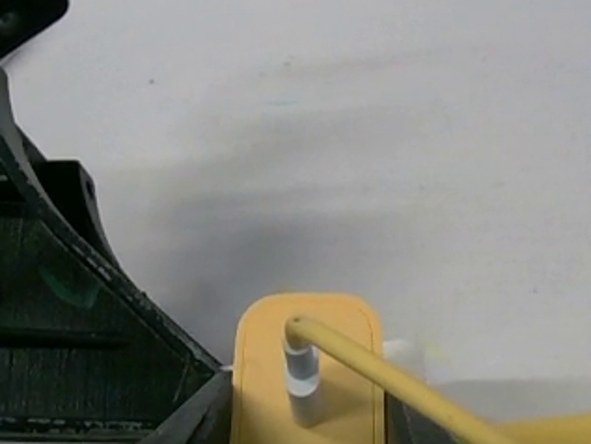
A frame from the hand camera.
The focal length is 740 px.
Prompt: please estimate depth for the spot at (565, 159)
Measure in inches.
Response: 11.5 in

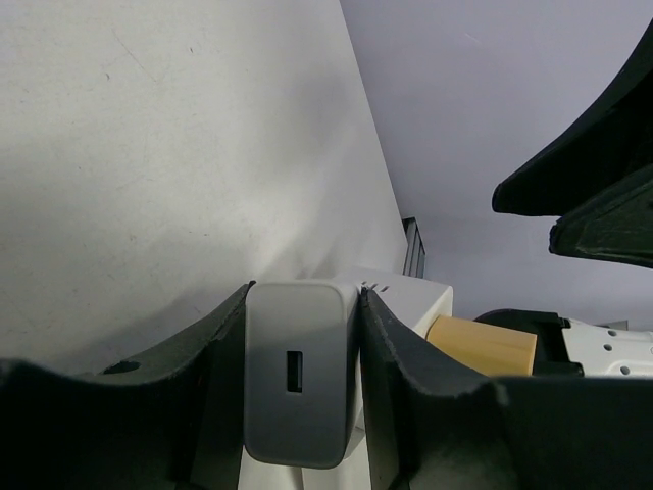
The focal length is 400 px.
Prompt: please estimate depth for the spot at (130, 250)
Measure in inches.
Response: 5.2 in

